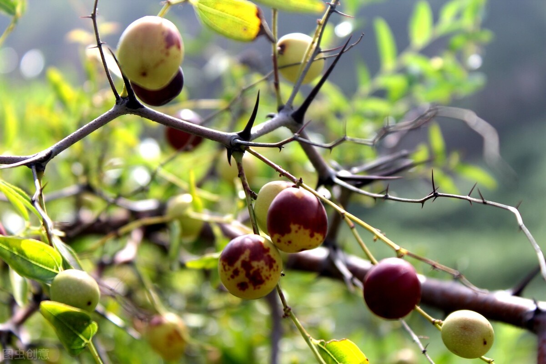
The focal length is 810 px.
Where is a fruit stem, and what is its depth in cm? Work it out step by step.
Pixel: (275, 58)
Edge pixels: (273, 8), (278, 108)
Size in pixels = sqrt((278 - 273)**2 + (108 - 8)**2) = 100 px
Actual size ~ 3.0 cm
Depth = focal length * actual size / size in pixels = 810 * 3.0 / 100 = 24.3 cm
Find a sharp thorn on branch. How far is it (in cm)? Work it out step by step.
Pixel: (316, 88)
Edge pixels: (295, 120), (349, 36)
Size in pixels = sqrt((349 - 295)**2 + (120 - 36)**2) = 100 px
Actual size ~ 2.9 cm
Depth = focal length * actual size / size in pixels = 810 * 2.9 / 100 = 23.5 cm
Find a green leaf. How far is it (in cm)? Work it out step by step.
Pixel: (69, 325)
Edge pixels: (42, 300), (88, 342)
Size in pixels = sqrt((88 - 42)**2 + (342 - 300)**2) = 62 px
Actual size ~ 1.6 cm
Depth = focal length * actual size / size in pixels = 810 * 1.6 / 62 = 20.9 cm
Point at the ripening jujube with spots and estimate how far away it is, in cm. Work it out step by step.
Pixel: (150, 52)
Edge pixels: (148, 89), (153, 16)
Size in pixels = sqrt((153 - 148)**2 + (89 - 16)**2) = 73 px
Actual size ~ 2.0 cm
Depth = focal length * actual size / size in pixels = 810 * 2.0 / 73 = 22.2 cm
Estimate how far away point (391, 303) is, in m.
0.223
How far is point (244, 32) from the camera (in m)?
0.236
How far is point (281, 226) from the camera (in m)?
0.212
